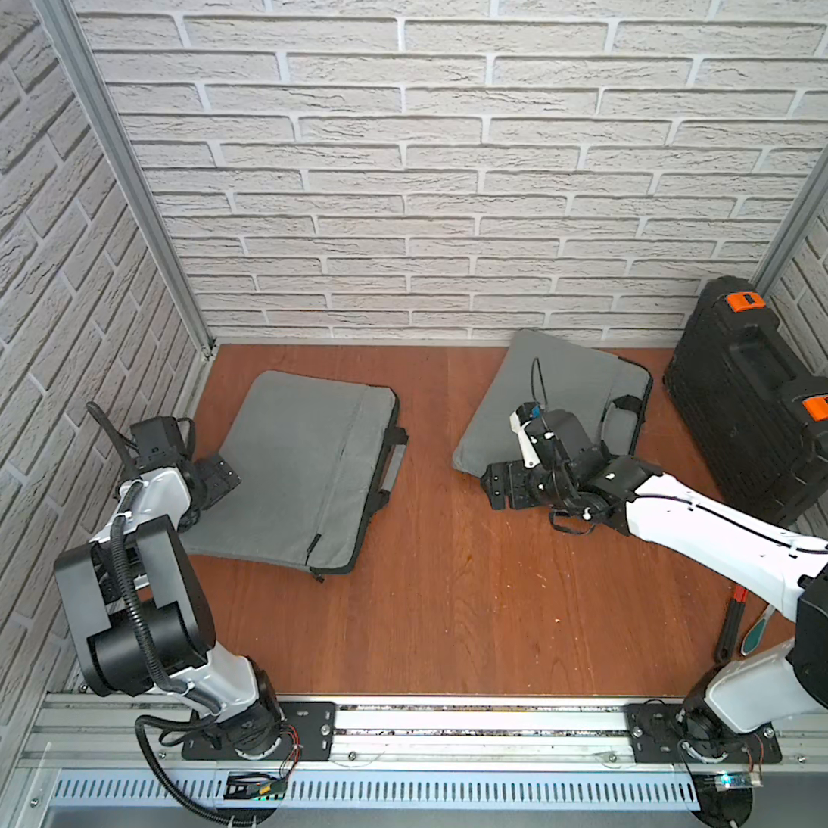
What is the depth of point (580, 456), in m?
0.659
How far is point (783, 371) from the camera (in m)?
0.832
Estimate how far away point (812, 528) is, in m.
0.996
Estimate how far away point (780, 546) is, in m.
0.484
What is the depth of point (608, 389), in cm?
110.4
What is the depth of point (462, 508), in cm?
97.6
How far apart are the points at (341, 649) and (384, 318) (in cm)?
68.2
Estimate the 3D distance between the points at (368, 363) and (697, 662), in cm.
81.4
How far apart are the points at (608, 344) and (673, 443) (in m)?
0.289
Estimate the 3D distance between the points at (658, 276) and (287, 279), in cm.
77.5
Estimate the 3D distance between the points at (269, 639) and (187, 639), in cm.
41.2
